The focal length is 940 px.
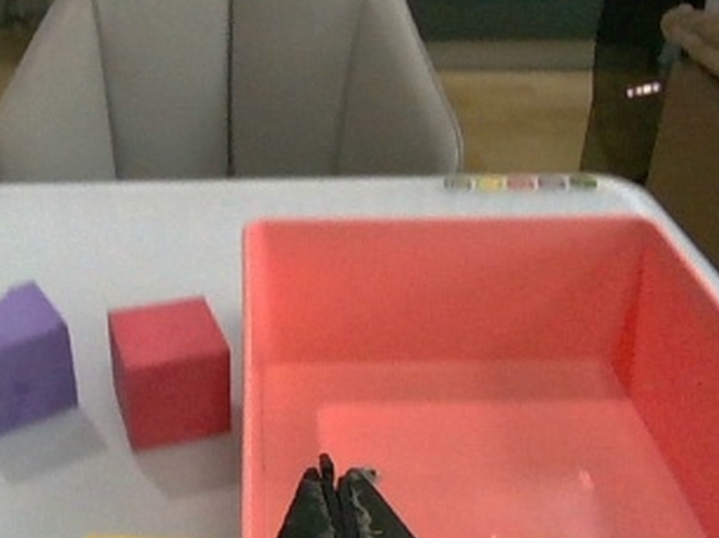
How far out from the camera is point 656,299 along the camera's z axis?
0.574m

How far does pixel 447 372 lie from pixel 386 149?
1.332 ft

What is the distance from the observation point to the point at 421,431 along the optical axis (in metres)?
0.560

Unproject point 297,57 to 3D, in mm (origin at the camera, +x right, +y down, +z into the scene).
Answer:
(-67, -223, 991)

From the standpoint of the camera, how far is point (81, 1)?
3.084 ft

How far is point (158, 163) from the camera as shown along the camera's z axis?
1.007 metres

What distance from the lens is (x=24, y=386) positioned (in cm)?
52.6

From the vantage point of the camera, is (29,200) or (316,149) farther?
(316,149)

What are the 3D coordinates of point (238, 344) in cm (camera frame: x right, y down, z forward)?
(-8.2, 5.0, 62.3)

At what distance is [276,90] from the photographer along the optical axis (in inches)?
39.36

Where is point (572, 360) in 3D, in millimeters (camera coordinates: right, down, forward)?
(135, 59, 628)

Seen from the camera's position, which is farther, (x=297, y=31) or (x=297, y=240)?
(x=297, y=31)

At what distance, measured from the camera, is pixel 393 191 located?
0.841 meters

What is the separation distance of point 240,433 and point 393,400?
97 millimetres

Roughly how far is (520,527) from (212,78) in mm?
650

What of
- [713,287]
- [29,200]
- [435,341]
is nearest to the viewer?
[713,287]

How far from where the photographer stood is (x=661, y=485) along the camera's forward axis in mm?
538

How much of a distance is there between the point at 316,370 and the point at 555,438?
150mm

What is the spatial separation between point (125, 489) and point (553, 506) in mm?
231

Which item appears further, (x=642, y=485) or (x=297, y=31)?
(x=297, y=31)

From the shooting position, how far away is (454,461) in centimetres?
54.1

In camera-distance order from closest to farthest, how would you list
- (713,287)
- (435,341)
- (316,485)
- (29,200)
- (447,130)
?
(316,485)
(713,287)
(435,341)
(29,200)
(447,130)

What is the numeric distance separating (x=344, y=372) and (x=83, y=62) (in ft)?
1.699
